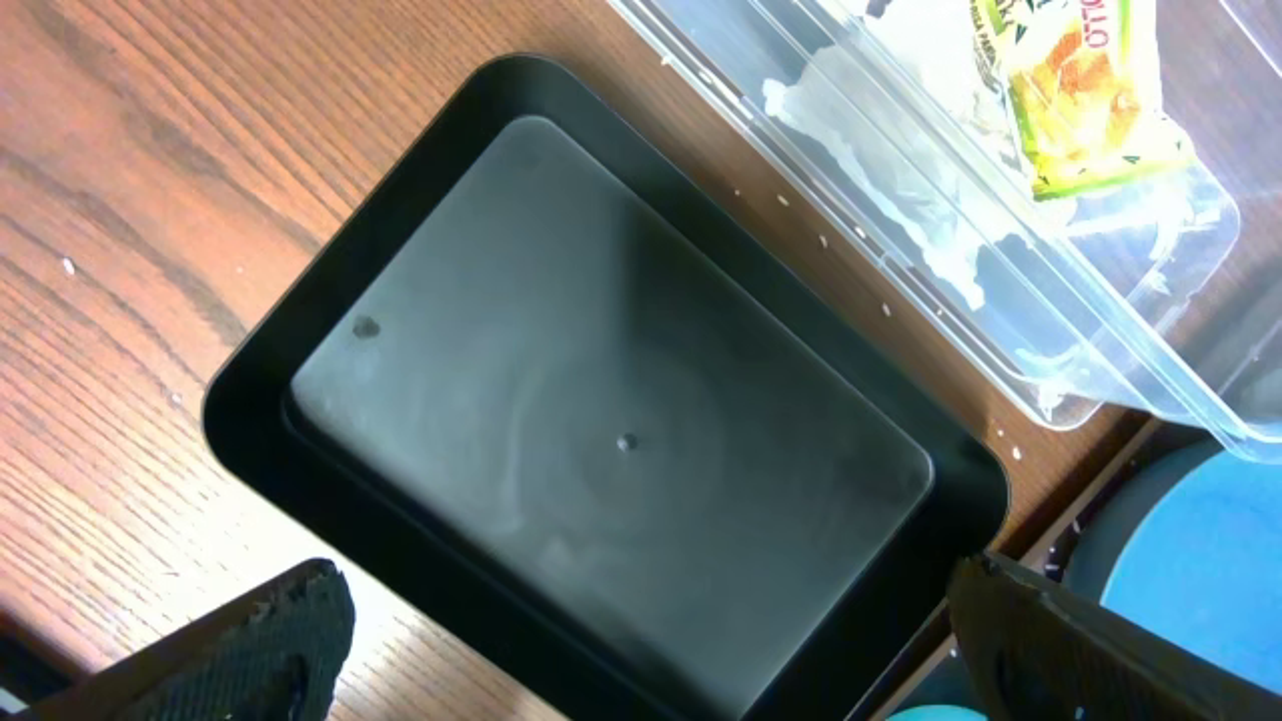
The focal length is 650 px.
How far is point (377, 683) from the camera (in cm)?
28.1
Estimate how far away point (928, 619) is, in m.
0.264
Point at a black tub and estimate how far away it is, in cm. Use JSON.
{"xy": [549, 399], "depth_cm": 27.8}
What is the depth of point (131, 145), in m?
0.254
